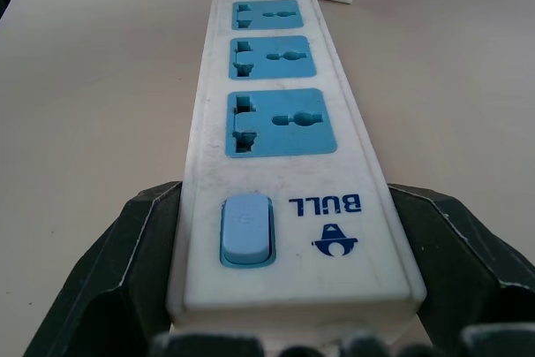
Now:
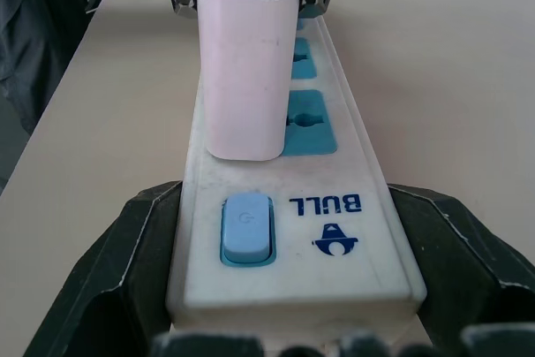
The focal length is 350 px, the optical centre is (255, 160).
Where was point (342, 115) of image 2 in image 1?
moved
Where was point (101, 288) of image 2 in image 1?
on the gripper
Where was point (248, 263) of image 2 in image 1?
moved
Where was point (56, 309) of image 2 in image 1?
on the gripper
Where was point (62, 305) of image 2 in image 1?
on the gripper
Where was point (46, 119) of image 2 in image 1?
out of view
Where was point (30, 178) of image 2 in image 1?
out of view
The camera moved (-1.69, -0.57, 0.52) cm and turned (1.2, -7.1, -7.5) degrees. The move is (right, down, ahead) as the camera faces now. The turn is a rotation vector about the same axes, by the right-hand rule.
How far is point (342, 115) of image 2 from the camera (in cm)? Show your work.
In image 1: it moved, so can't triangulate
Estimated depth ≈ 11.3 cm
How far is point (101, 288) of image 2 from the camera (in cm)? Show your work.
In image 1: it moves with the camera, so can't triangulate
Estimated depth ≈ 5.8 cm
